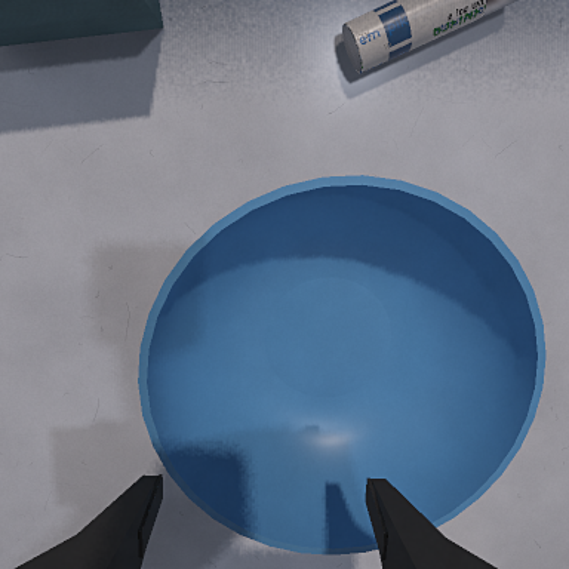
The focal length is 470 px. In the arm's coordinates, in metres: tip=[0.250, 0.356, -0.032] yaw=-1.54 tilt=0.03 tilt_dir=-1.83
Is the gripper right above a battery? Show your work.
Battery: at (408, 27)
Spot straight below the gripper: (263, 391)
Error right in the image: about 0.047 m
Error up in the image: about 0.149 m
Image right, in the arm's axes = (cos(yaw), sin(yaw)) = (cos(-1.54), sin(-1.54)) = (0.031, -1.000)
Image up, in the arm's axes = (-sin(yaw), cos(yaw)) = (1.000, 0.031)
Move = error right * image right + error up * image up = 0.047 * (0.031, -1.000) + 0.149 * (1.000, 0.031) = (0.150, -0.042) m
New position = tip + move = (0.250, 0.356) + (0.150, -0.042) = (0.400, 0.314) m
Length of the move = sqrt(0.150^2 + (-0.042)^2) = 0.156 m
Lined up (within 0.02 m)? 0.156 >= 0.02, so no
